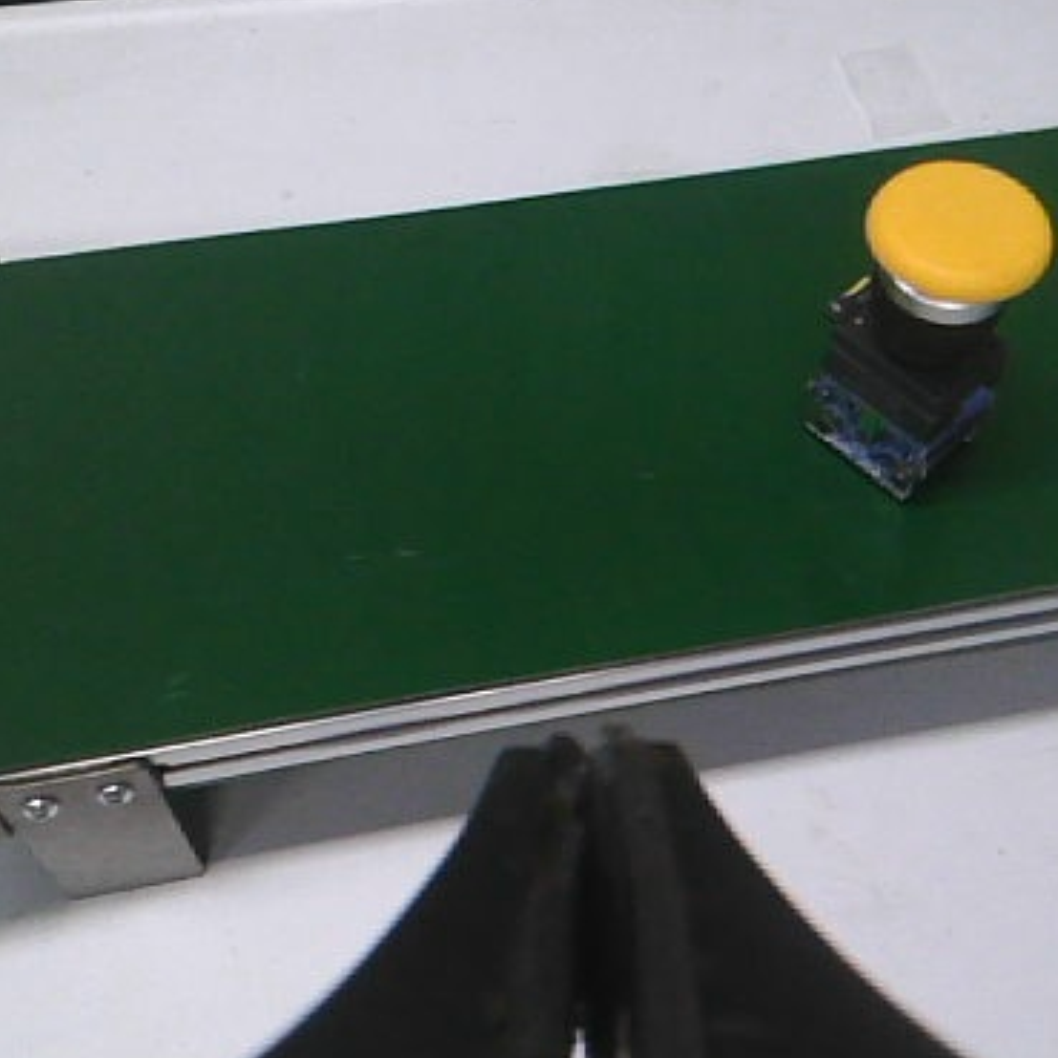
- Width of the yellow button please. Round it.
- 4 cm
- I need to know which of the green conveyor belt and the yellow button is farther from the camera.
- The green conveyor belt
